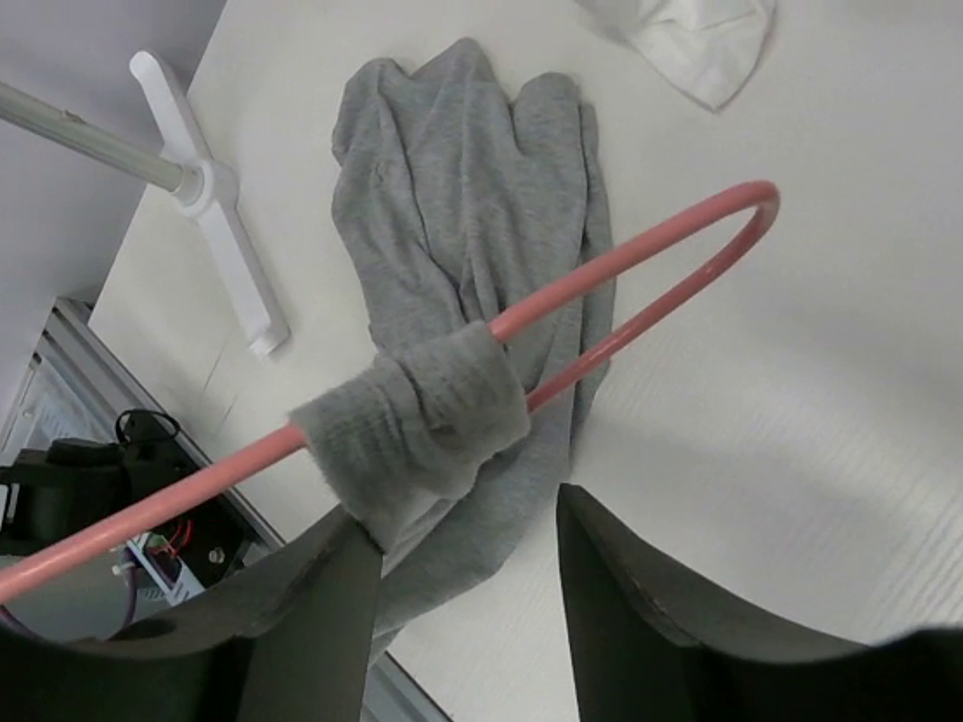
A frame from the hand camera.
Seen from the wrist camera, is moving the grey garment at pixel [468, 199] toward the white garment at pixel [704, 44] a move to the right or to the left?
right
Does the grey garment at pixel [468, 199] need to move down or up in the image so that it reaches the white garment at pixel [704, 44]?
up
